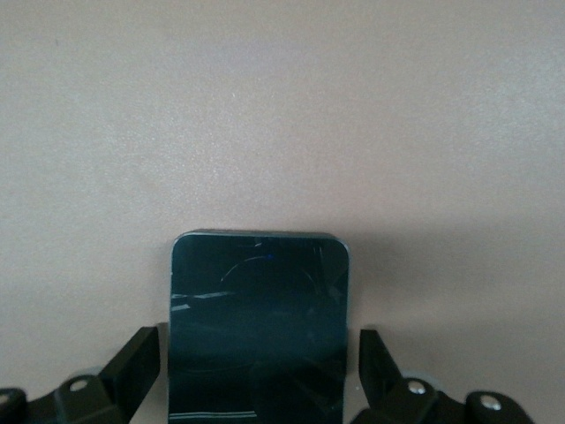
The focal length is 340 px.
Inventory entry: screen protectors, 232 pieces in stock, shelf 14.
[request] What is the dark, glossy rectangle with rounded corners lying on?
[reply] a smooth beige surface
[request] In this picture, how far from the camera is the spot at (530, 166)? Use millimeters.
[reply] 153 mm
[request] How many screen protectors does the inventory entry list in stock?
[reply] The entry lists 232 pieces in stock.
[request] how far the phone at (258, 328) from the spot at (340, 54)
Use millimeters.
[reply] 125 mm
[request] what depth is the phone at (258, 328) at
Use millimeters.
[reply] 141 mm
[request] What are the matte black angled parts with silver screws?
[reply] They are the fingers of a gripper.
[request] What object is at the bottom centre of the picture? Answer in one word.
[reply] Phone
